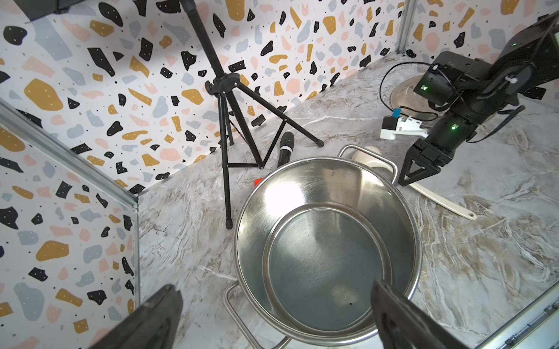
my fingertips and the large shiny steel pot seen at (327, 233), less than 21 cm apart? Return a boolean.
Answer: False
The handle seen at (249, 336): how far above or below the gripper axis, as the wrist camera sees it? In centimetres, please.
Answer: Down by 16.9 cm
Could you estimate how far the handle seen at (249, 336) is from the camera? In centimetres, please.
Answer: 23.1 cm
Should the hand be moved left or right to match up with the handle seen at (249, 336)?
Answer: Left
